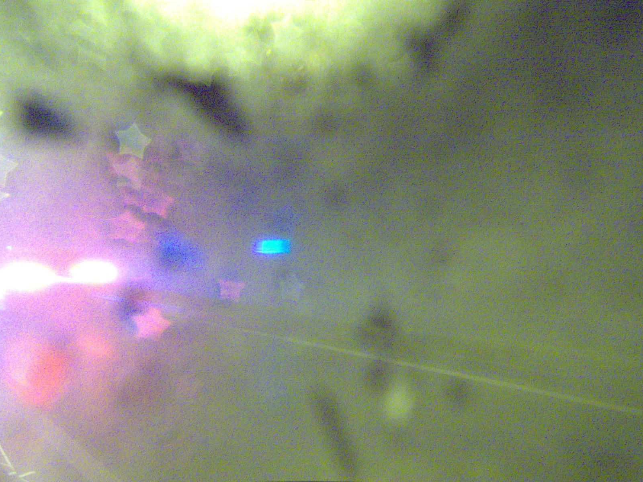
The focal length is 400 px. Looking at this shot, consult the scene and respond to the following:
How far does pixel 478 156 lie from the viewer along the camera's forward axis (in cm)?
605

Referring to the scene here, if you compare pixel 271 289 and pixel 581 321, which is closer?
pixel 581 321

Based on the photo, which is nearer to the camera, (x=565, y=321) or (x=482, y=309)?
(x=565, y=321)

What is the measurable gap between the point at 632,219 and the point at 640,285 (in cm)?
77

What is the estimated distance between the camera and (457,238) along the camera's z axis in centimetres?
631

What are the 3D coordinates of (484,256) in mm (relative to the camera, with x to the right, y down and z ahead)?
(2413, 219, 6018)

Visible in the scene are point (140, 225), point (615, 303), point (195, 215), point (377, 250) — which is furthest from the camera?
point (140, 225)

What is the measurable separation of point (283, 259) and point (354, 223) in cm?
196

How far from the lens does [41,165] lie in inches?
610

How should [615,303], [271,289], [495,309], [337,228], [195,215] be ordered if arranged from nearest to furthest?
1. [615,303]
2. [495,309]
3. [337,228]
4. [271,289]
5. [195,215]

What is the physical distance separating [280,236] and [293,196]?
3.02 ft

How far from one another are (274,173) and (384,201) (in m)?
2.83

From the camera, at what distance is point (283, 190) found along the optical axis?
8.69 metres

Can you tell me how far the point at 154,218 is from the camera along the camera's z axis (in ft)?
40.7

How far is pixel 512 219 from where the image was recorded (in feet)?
19.1

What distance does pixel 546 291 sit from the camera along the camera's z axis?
215 inches

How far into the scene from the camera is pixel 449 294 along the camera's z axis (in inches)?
247

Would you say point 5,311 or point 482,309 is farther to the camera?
point 5,311

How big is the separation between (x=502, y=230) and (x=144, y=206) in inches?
429

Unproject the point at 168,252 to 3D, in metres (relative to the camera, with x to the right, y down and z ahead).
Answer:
(-4.57, 0.32, 11.86)

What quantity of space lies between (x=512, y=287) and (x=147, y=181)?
1082 centimetres

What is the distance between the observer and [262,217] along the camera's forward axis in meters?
9.16

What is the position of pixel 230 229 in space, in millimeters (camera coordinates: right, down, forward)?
(-2285, -289, 9948)
